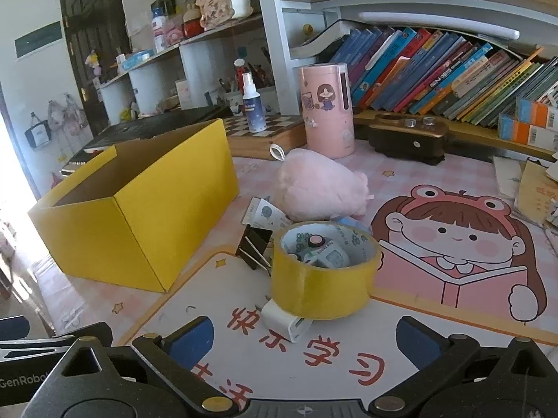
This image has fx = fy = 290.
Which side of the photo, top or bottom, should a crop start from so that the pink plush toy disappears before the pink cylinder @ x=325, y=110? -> bottom
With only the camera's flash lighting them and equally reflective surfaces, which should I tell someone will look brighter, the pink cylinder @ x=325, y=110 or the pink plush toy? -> the pink plush toy
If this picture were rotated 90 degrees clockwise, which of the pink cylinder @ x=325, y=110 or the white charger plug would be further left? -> the white charger plug
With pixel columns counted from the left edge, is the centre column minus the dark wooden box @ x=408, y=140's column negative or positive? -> negative
